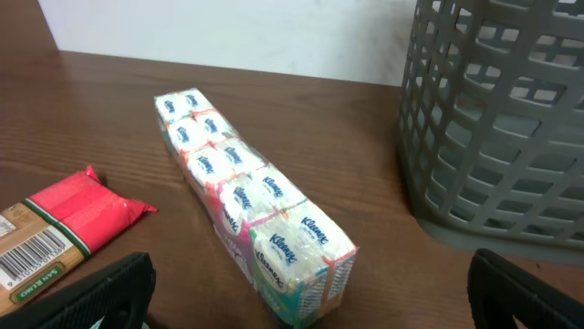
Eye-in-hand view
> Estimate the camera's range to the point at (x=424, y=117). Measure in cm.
26.9 centimeters
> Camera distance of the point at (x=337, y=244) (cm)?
18.7 centimeters
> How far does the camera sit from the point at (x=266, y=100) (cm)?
49.8 centimeters
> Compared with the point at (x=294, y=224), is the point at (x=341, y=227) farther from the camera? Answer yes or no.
yes
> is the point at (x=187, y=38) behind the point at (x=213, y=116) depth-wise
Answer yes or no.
yes
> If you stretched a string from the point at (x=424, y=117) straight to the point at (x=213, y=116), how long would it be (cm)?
20.6 centimeters
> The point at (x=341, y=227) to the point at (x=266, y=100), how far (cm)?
28.0 centimeters
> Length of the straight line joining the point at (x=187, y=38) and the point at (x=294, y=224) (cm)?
52.3 centimeters
